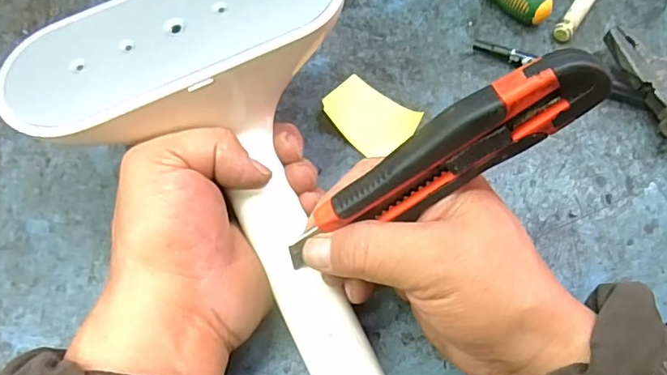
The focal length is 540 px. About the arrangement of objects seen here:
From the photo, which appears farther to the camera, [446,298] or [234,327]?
[234,327]

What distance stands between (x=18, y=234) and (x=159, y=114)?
152 millimetres

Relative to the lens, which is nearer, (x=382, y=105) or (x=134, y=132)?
(x=134, y=132)

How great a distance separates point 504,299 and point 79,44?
0.228 metres

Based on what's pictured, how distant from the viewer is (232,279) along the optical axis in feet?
0.846

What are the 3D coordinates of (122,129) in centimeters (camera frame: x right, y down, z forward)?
(-9.4, -2.6, 25.7)

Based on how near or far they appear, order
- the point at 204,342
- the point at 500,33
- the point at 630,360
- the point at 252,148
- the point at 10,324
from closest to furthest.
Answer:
the point at 630,360 < the point at 204,342 < the point at 252,148 < the point at 10,324 < the point at 500,33

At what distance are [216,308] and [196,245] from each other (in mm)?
31

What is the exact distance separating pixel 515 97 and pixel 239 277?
0.492 ft

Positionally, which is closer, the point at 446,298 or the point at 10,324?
the point at 446,298

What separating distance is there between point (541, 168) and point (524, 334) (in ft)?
0.474

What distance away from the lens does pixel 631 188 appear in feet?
1.086

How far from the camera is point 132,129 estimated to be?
25.8cm

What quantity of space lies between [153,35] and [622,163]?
29.0cm

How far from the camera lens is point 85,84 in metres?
0.256

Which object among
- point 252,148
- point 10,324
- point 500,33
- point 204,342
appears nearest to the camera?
point 204,342

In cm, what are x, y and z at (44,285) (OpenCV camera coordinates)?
(-16.5, 5.7, 33.0)

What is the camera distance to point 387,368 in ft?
0.965

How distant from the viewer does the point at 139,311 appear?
237 millimetres

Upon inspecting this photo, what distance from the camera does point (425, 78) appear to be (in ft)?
1.221

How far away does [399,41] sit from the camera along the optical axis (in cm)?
38.9

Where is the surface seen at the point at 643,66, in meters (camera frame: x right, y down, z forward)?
(0.208, -0.081, 0.342)

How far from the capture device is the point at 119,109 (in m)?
0.249
